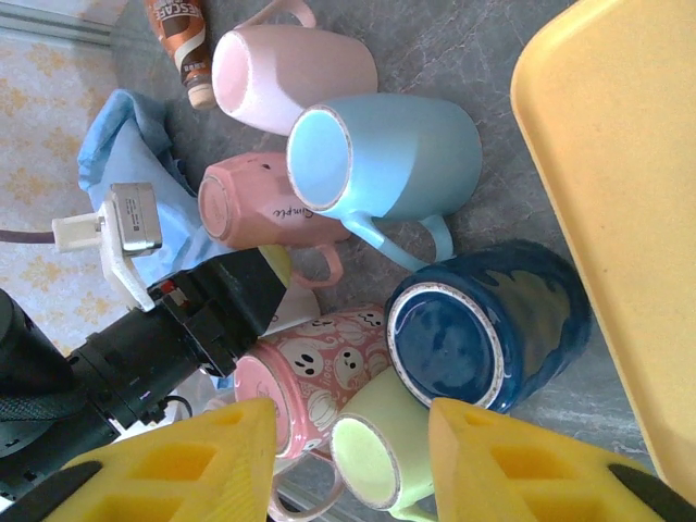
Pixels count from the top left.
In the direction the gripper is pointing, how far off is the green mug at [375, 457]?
Around 9.7 centimeters forward.
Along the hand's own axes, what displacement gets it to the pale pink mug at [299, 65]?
Go 3.6 centimeters left, 6.4 centimeters up and 24.0 centimeters forward.
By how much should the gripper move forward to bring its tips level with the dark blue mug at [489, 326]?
9.1 centimeters more.
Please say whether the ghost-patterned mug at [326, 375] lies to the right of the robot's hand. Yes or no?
No
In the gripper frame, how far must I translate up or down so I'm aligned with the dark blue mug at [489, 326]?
Go 4.0 centimeters down.
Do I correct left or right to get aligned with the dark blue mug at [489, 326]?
Looks like right.
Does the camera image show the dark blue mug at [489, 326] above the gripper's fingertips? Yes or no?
Yes.
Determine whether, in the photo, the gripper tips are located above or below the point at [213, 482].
The gripper tips appear above the point at [213, 482] in the photo.
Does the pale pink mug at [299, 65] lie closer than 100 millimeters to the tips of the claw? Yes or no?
No
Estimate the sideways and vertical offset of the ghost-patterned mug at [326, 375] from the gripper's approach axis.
You'd move 1.8 centimeters left and 12.3 centimeters down.
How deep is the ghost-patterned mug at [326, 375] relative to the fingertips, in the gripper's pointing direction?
Approx. 15.3 centimeters.
